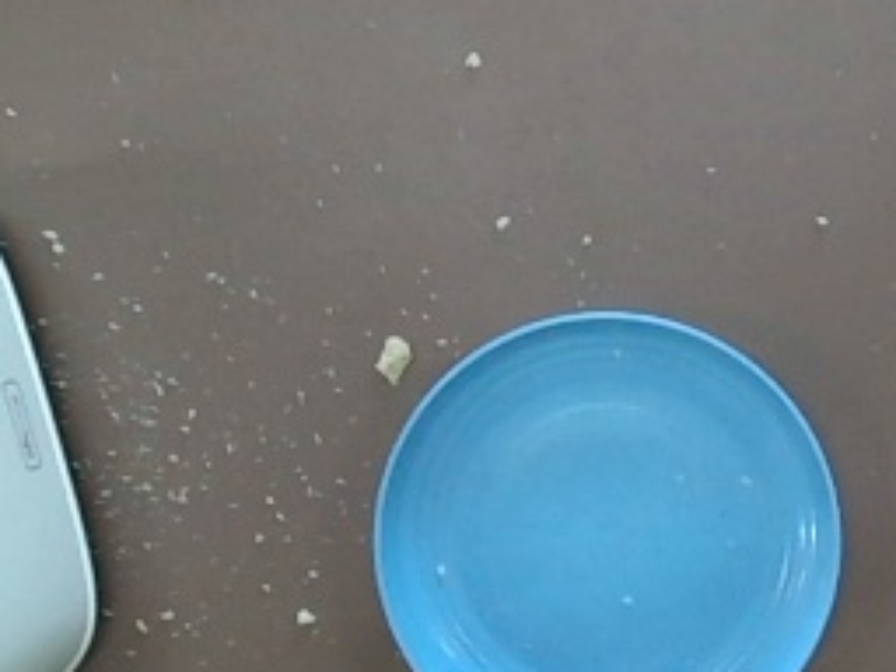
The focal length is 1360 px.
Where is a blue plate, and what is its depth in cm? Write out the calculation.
Location: (607, 505)
Edges: (376, 542), (838, 542)
Span in the image = 838 - 376 = 462 px
Physical span ~ 19.6 cm
Depth = focal length * physical span / span in the image = 1360 * 19.6 / 462 = 57.7 cm
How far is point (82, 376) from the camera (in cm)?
58.9
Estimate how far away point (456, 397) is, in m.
0.571
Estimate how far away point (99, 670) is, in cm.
60.5
